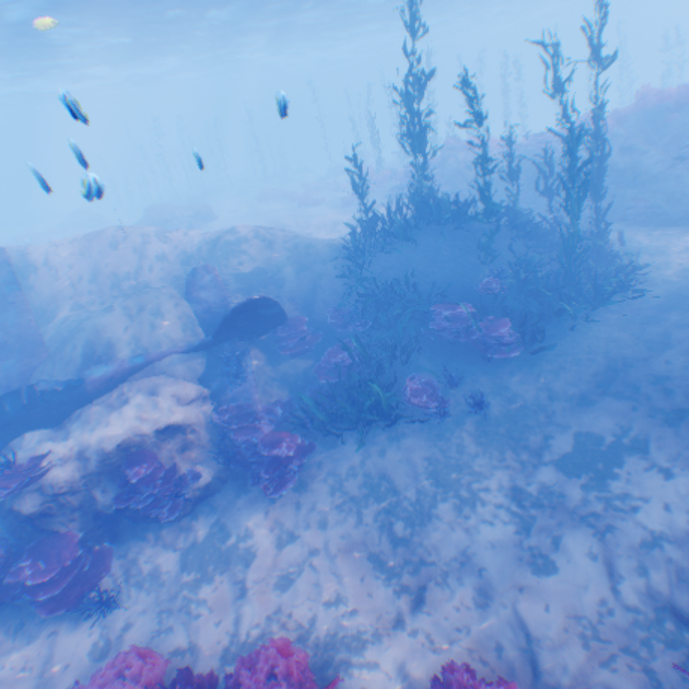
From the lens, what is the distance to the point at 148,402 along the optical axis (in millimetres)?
11422

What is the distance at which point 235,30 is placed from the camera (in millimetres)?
35320

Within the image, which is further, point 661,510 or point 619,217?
point 619,217

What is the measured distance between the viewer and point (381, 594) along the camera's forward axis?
28.3 feet

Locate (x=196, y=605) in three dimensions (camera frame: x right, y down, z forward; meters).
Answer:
(-2.59, 4.60, 9.42)

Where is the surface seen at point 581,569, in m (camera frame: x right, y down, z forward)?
(3.60, 3.33, 7.39)

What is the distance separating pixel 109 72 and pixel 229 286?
142 feet

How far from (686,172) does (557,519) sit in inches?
598

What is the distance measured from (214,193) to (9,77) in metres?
17.9

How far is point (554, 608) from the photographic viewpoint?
7.19 meters

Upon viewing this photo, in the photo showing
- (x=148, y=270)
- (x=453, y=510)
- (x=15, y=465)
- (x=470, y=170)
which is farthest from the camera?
(x=470, y=170)

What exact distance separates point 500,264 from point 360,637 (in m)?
9.70

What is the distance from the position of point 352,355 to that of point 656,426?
278 inches

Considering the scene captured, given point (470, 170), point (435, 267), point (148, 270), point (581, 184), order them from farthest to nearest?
1. point (470, 170)
2. point (148, 270)
3. point (435, 267)
4. point (581, 184)

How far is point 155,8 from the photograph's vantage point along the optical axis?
2565 centimetres

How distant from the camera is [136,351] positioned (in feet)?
41.8

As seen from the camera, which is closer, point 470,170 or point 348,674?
point 348,674

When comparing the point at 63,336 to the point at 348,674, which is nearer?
the point at 348,674

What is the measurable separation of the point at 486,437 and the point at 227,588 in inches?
226

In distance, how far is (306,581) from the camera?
9.35m

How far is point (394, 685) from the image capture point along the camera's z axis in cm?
705

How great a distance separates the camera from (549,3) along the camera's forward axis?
4880cm

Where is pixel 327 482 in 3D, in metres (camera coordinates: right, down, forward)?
(-0.31, 2.88, 10.79)
